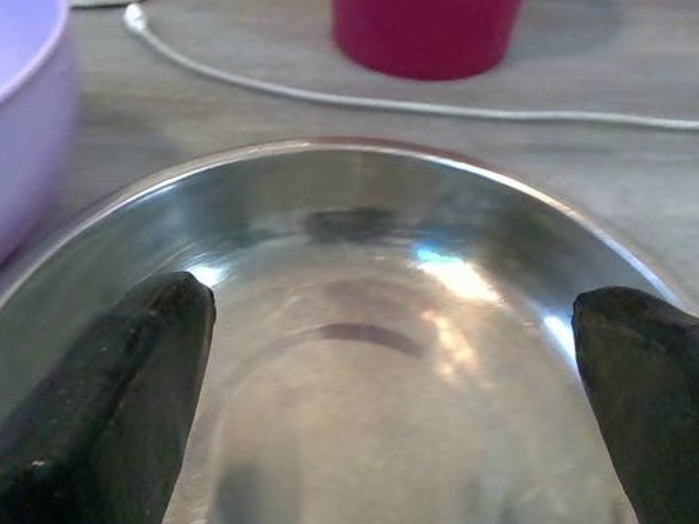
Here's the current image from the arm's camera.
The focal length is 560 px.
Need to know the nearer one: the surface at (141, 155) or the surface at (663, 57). the surface at (141, 155)
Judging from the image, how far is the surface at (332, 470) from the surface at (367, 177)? roughly 76 mm
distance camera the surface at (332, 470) roughly 122 mm
